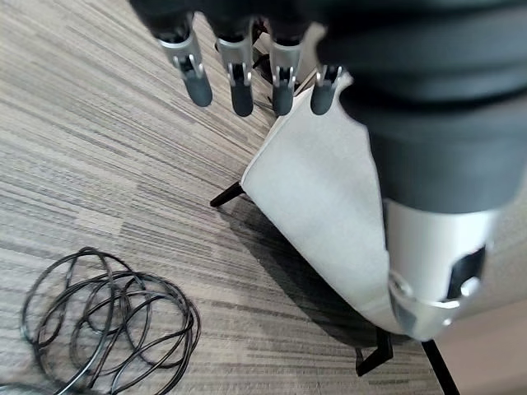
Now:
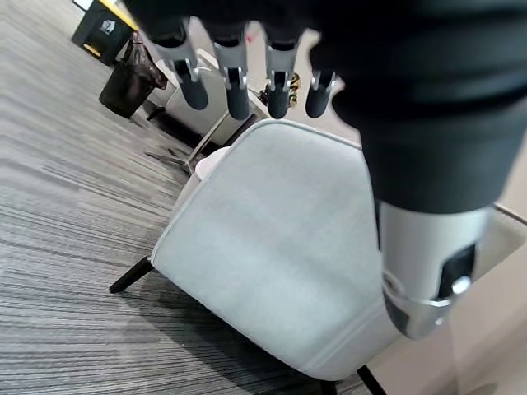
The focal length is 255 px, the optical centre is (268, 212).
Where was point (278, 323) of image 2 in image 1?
[342, 259]
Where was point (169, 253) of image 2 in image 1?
[254, 179]
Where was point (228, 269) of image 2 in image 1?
[303, 199]
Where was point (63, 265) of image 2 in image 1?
[180, 178]
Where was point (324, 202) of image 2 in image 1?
hidden
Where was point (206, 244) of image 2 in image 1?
[286, 173]
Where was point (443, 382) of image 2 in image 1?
out of view
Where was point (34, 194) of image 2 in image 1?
[164, 121]
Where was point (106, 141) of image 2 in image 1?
[219, 83]
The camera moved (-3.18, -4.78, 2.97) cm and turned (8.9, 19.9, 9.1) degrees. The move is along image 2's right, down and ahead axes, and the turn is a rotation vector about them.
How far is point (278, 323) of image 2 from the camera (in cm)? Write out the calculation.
Same point in image 1: (342, 259)
Lens distortion: small
Corrected for the turn = (342, 259) rotated by (-8.9, -19.9, -9.1) degrees = (262, 293)
Shift in y = 293 − 323 = -30 px
Pixels from centre = 293 − 212 = 81 px
Depth = (focal length × move down − pixels from centre × move ahead) ÷ shift = (255 × (-4.78) − 81 × 2.97) ÷ (-30) = (-1218.9 − 240.57) ÷ (-30) = -1459.47 ÷ (-30) = 48.6 cm
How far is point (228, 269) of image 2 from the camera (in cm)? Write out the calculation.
Same point in image 1: (303, 199)
Lens distortion: small
Corrected for the turn = (303, 199) rotated by (-8.9, -19.9, -9.1) degrees = (214, 241)
Shift in y = 241 − 269 = -28 px
Pixels from centre = 241 − 212 = 29 px
Depth = (focal length × move down − pixels from centre × move ahead) ÷ shift = (255 × (-4.78) − 29 × 2.97) ÷ (-28) = (-1218.9 − 86.13) ÷ (-28) = -1305.03 ÷ (-28) = 46.6 cm
